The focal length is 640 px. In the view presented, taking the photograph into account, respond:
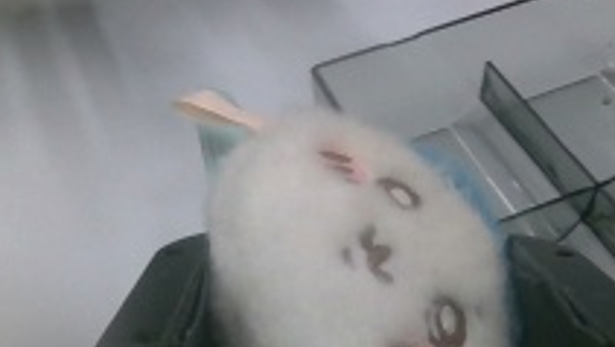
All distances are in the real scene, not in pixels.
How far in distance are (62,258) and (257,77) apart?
0.104 m

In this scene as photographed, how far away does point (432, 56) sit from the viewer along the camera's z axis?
203 millimetres

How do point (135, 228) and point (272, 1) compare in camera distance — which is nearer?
point (135, 228)

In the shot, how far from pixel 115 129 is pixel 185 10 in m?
0.078

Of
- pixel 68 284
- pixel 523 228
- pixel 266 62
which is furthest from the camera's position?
pixel 266 62

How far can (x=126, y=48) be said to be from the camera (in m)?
0.285

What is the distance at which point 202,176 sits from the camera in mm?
229

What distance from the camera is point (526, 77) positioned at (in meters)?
0.226

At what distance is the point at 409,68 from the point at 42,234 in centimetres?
13.6

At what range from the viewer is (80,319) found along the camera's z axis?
194 mm

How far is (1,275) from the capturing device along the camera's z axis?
0.209 meters

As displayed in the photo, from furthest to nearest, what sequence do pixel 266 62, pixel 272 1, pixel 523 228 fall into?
pixel 272 1, pixel 266 62, pixel 523 228

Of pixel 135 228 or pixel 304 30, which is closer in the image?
pixel 135 228

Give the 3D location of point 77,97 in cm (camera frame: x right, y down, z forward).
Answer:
(-9.5, -3.1, 26.6)

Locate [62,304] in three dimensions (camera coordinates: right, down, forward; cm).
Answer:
(-7.8, 4.2, 19.9)

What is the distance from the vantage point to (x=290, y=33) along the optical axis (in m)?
0.278

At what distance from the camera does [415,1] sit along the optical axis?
284 millimetres

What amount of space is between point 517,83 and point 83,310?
16.6 centimetres

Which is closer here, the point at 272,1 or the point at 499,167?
the point at 499,167

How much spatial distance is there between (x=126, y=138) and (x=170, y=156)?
2.2 centimetres

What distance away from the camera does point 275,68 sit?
0.264 metres

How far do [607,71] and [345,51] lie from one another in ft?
0.328

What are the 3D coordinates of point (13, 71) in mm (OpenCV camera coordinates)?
(-129, -44, 283)
